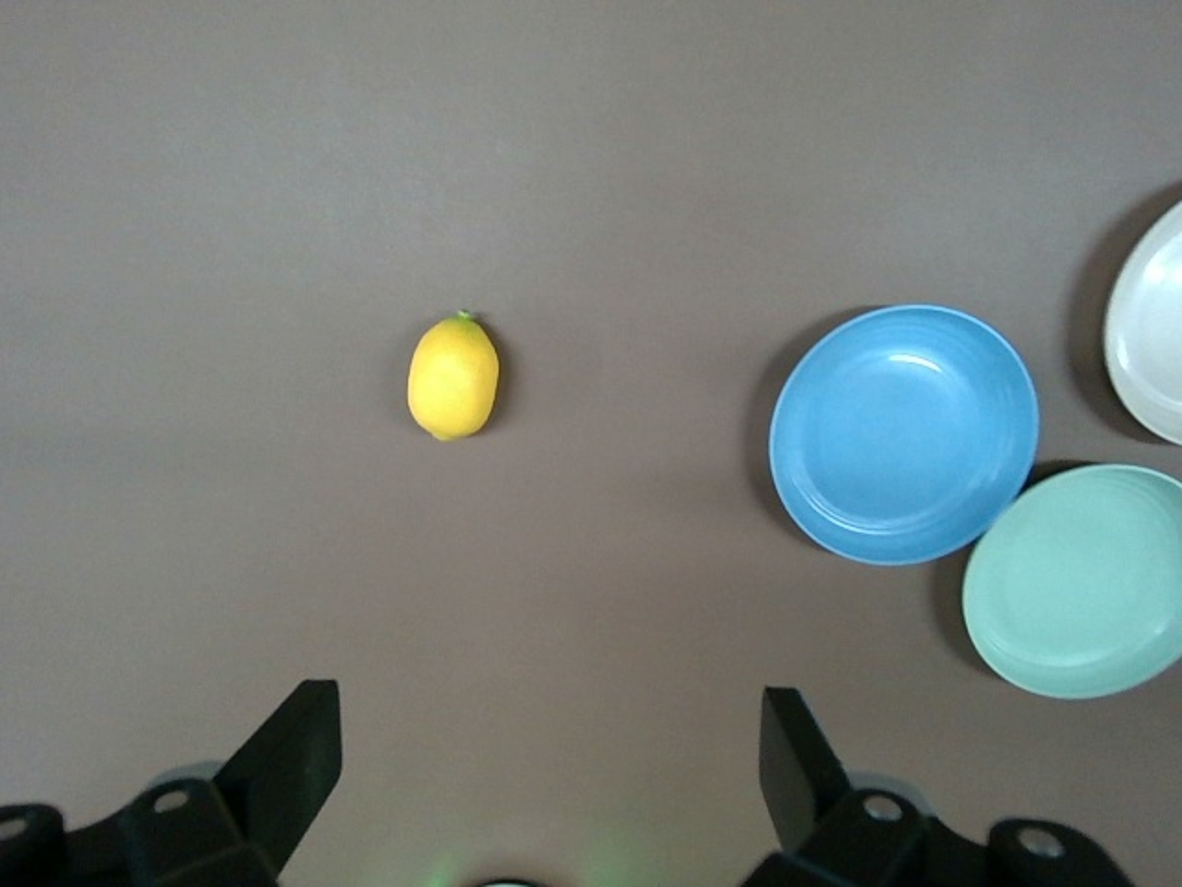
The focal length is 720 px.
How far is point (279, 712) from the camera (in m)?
0.133
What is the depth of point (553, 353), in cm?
54.2
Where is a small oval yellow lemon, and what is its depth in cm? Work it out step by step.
Location: (453, 376)
Opposite edges: (453, 316), (453, 438)
Apparent size = 438 − 316 = 122 px
Actual size ≈ 8.6 cm
Depth = focal length × actual size ÷ apparent size = 720 × 8.6 ÷ 122 = 50.8 cm
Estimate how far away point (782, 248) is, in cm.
52.2
